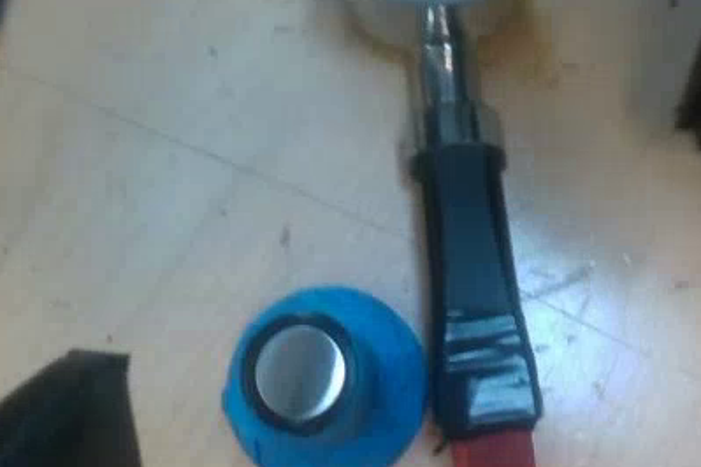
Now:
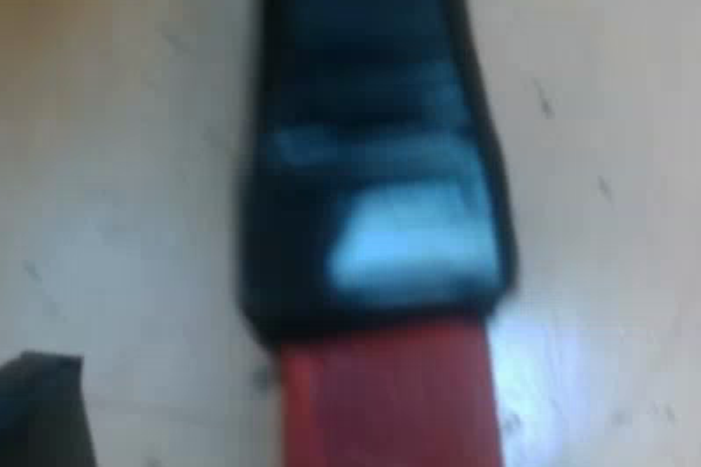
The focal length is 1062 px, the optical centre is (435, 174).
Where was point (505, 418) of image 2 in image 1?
[578, 257]
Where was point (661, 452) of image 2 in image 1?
out of view
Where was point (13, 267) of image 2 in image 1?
[195, 41]
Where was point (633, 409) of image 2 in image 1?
[691, 275]
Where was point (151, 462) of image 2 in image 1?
[280, 223]
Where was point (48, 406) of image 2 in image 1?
on the gripper
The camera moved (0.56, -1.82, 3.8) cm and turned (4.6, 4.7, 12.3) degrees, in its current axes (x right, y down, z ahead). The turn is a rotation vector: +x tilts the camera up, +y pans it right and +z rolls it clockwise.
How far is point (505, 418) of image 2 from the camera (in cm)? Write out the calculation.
In image 1: (578, 257)
Lens distortion: small
Without the rotation = (578, 257) rotated by (-4.6, -4.7, -12.3) degrees = (515, 319)
Disparity in y = 319 - 418 = -99 px
Pixels from centre = 319 - 174 = 145 px
Depth = (focal length * move down - pixels from centre * move ahead) / disparity = (1062 * (-1.82) - 145 * 3.8) / (-99) = (-1932.84 - 551) / (-99) = -2483.84 / (-99) = 25.1 cm
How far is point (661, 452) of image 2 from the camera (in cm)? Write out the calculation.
In image 1: out of view, so can't triangulate
Depth by eye ~ 24.8 cm
